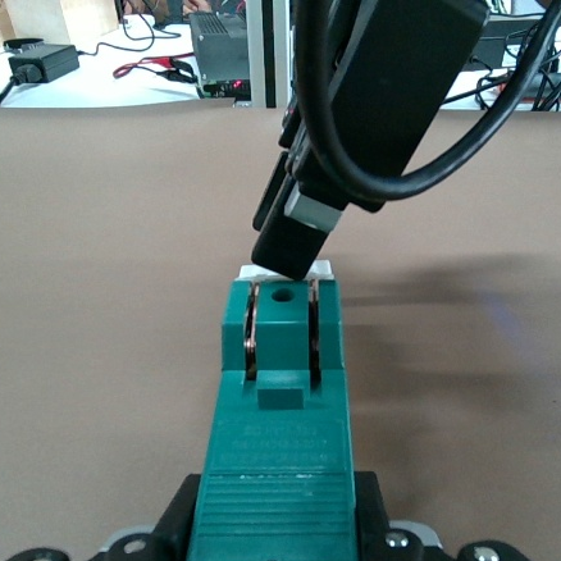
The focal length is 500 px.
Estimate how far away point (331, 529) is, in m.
0.121
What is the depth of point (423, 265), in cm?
28.4
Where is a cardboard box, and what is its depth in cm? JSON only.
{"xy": [62, 22], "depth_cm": 81.5}
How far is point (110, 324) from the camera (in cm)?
24.0
